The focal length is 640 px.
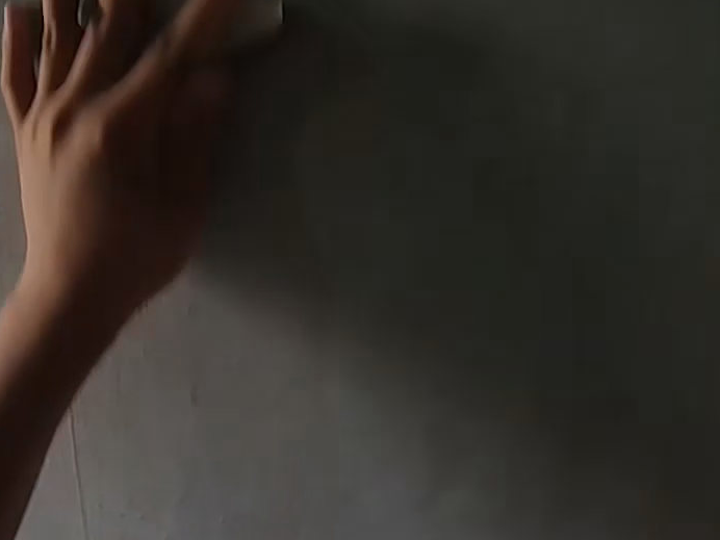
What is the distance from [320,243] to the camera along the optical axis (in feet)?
0.938

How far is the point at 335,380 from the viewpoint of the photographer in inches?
12.70

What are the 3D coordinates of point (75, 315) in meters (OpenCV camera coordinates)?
(-0.119, 0.018, 0.250)

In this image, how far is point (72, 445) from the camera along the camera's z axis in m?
0.378

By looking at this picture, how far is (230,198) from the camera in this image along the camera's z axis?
27.9cm

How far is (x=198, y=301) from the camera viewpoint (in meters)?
0.316

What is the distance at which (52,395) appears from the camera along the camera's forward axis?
0.849ft

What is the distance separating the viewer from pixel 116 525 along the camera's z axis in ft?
1.336

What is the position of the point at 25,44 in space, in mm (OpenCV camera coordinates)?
(-142, -108, 249)

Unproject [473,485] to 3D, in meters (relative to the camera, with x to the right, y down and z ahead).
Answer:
(0.066, 0.114, 0.336)

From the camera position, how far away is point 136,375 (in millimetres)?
338

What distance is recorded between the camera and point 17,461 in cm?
25.6
